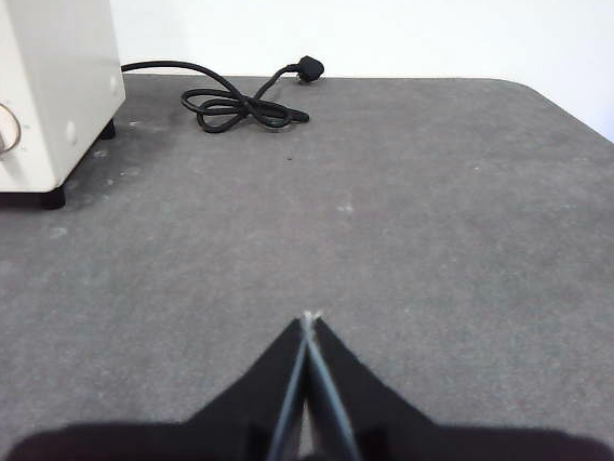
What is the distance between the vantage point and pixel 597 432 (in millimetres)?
241

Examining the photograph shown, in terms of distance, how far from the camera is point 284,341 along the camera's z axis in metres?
0.110

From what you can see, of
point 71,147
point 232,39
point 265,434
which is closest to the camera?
point 265,434

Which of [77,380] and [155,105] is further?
[155,105]

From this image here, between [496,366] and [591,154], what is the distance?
0.363 m

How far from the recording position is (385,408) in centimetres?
8.3

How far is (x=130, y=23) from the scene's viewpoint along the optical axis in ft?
2.215

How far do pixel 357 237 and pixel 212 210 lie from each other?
121 millimetres

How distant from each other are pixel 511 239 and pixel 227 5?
0.506 meters

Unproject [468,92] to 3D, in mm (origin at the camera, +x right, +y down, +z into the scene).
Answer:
(232, -198, 703)

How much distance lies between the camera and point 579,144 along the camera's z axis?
550 millimetres

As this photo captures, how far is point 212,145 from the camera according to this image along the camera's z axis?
0.513m

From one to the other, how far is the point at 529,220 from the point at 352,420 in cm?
37.7

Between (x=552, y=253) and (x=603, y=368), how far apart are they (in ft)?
0.368

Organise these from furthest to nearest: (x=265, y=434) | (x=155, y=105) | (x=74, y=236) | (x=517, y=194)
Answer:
(x=155, y=105) > (x=517, y=194) > (x=74, y=236) > (x=265, y=434)

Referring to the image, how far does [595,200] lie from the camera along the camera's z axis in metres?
0.441

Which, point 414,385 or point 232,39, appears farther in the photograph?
point 232,39

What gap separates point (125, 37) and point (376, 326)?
58.7 centimetres

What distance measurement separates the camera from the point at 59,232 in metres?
0.366

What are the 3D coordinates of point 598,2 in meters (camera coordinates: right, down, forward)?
(0.415, -0.324, 0.695)

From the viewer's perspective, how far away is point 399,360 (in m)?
0.274

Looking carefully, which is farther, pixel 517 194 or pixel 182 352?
pixel 517 194

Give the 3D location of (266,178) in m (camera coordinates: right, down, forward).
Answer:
(-0.038, -0.049, 0.455)
